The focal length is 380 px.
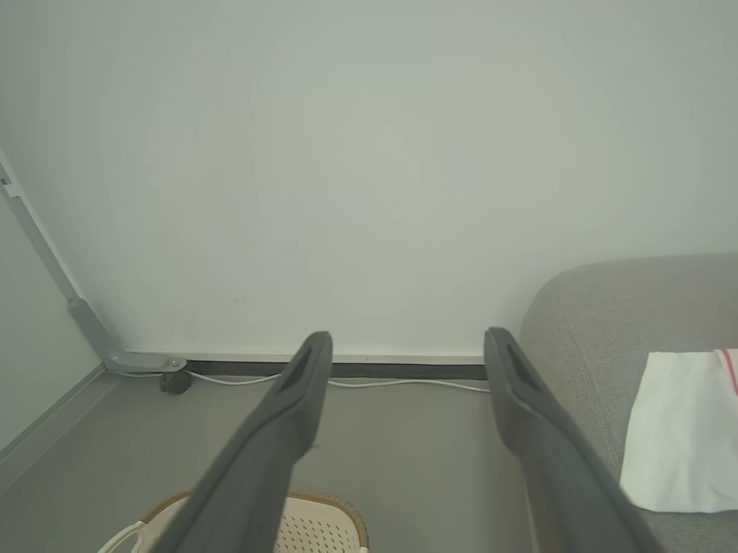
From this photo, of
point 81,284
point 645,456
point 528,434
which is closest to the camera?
point 528,434

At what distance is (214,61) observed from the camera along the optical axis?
633 mm

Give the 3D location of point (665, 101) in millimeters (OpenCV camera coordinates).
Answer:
(419, -250, 511)

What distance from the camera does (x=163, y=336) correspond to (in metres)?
0.977

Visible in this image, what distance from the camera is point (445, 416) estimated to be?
2.452 ft

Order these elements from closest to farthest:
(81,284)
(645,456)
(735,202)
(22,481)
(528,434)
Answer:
1. (528,434)
2. (645,456)
3. (735,202)
4. (22,481)
5. (81,284)

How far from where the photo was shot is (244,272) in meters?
0.826

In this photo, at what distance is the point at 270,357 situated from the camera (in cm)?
92.1

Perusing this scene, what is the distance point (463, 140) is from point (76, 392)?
1.013 m

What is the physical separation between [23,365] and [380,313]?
745 mm

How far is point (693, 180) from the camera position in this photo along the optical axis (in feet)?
1.797

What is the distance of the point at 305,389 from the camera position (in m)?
0.085

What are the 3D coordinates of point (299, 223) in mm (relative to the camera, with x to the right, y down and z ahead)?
(-132, -98, 741)

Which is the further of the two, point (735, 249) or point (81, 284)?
point (81, 284)

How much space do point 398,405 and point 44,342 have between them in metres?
0.780

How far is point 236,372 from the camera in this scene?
97.2 centimetres

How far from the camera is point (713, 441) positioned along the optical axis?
0.205 m

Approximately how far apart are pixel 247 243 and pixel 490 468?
0.629m

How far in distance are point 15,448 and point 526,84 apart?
45.48 inches

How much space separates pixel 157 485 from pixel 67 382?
37.5 centimetres

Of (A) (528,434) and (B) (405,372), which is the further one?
(B) (405,372)

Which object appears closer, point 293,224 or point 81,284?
point 293,224

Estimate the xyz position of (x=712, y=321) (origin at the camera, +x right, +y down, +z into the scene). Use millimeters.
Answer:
(312, 40, 311)
